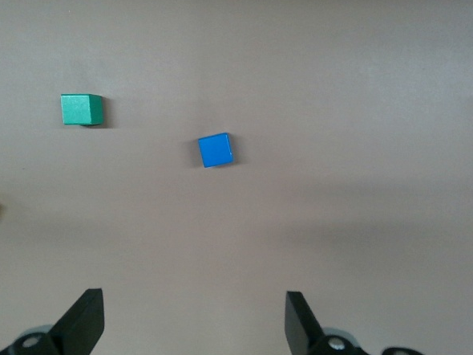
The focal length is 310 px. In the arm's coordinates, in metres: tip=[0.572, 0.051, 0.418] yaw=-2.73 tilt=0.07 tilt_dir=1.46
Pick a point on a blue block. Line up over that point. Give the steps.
Blue block: at (215, 148)
Going straight down, the gripper lands at: (218, 176)
Offset right in the picture ≈ -0.003 m
Offset up in the picture ≈ 0.055 m
Picture right, in the arm's axes = (cos(yaw), sin(yaw)) = (cos(-2.73), sin(-2.73)) = (-0.916, -0.400)
Picture up, in the arm's axes = (-sin(yaw), cos(yaw)) = (0.400, -0.916)
Move = offset right · picture right + offset up · picture up = -0.003 · (-0.916, -0.400) + 0.055 · (0.400, -0.916) = (0.025, -0.049) m
New position = tip + move = (0.572, 0.051) + (0.025, -0.049) = (0.597, 0.002) m
Distance to move = √(0.025² + (-0.049)²) = 0.055 m
Lined up before moving (within 0.02 m)? 0.055 ≥ 0.02, so no
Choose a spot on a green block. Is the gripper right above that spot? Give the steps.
Green block: at (82, 110)
Going straight down, the gripper lands at: (218, 176)
Offset right in the picture ≈ -0.219 m
Offset up in the picture ≈ 0.121 m
Picture right, in the arm's axes = (cos(yaw), sin(yaw)) = (cos(-2.73), sin(-2.73)) = (-0.916, -0.400)
Picture up, in the arm's axes = (-sin(yaw), cos(yaw)) = (0.400, -0.916)
Move = offset right · picture right + offset up · picture up = -0.219 · (-0.916, -0.400) + 0.121 · (0.400, -0.916) = (0.249, -0.023) m
New position = tip + move = (0.572, 0.051) + (0.249, -0.023) = (0.821, 0.028) m
Distance to move = √(0.249² + (-0.023)²) = 0.250 m
Lined up (within 0.02 m)? 0.250 ≥ 0.02, so no
